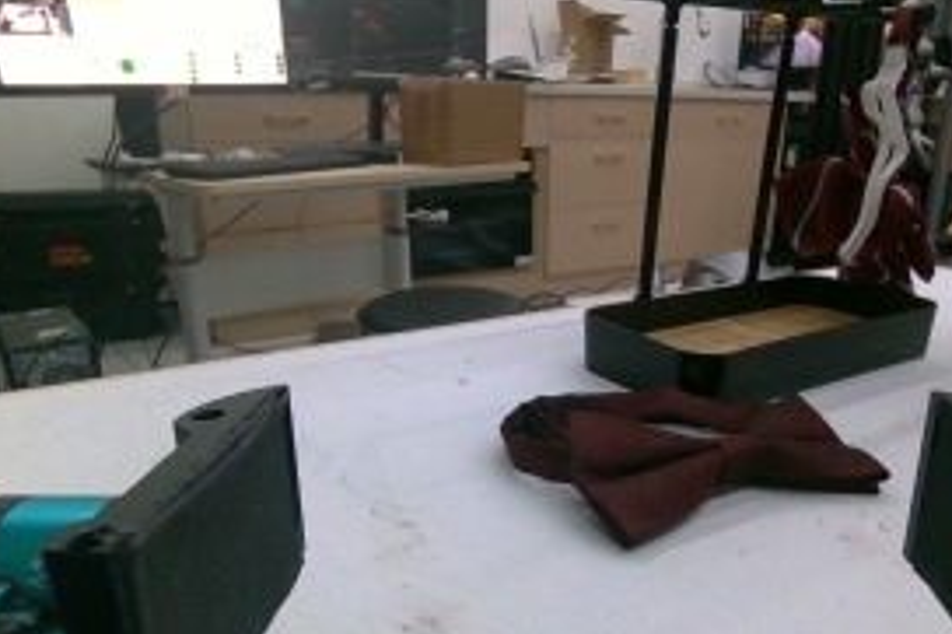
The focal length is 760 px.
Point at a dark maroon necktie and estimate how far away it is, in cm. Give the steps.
Location: (596, 443)
Edge pixels: (532, 476), (864, 454)
Size in pixels = sqrt((864 - 532)^2 + (476 - 454)^2) = 333 px
True size ≈ 12.8 cm
Depth = focal length * true size / size in pixels = 760 * 12.8 / 333 = 29.2 cm
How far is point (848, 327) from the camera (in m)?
0.390
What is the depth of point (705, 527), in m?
0.261
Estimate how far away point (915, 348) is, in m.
0.433
